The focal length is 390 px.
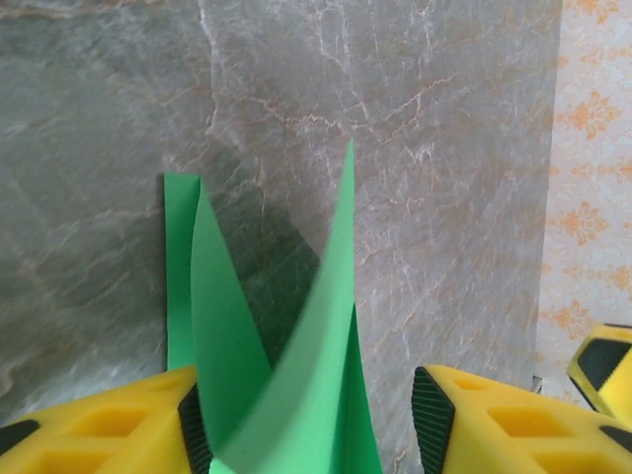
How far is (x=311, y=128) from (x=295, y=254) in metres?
0.050

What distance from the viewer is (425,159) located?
23.0cm

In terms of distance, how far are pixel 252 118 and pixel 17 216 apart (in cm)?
7.4

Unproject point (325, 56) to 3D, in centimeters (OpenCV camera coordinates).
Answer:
(0.6, -7.3, 15.6)

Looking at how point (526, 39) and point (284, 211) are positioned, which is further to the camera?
point (526, 39)

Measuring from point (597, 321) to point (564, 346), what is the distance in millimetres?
60

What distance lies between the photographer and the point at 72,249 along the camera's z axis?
0.095 meters

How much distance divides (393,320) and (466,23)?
0.201 m

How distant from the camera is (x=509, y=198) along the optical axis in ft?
1.213

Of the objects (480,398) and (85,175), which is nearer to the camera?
(480,398)

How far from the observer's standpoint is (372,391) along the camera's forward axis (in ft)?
0.696

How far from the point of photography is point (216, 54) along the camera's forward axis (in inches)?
4.69

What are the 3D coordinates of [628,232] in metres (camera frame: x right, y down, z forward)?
(0.412, -0.007, 0.500)

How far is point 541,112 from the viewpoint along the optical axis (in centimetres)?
43.2

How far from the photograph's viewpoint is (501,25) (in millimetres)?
305

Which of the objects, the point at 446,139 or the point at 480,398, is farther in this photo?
the point at 446,139

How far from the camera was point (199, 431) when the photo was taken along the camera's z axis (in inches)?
3.10

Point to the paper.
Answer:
(326, 326)
